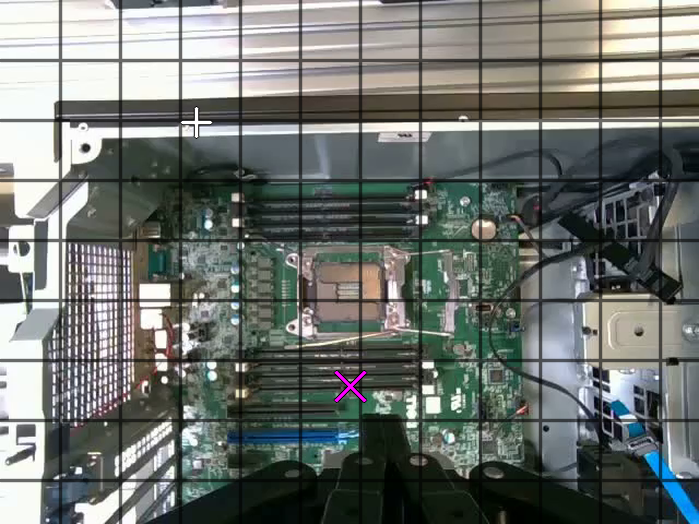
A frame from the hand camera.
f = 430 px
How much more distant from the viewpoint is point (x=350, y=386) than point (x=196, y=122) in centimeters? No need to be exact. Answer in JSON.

{"estimate_cm": 14}

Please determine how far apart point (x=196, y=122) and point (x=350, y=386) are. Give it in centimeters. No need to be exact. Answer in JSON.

{"estimate_cm": 24}

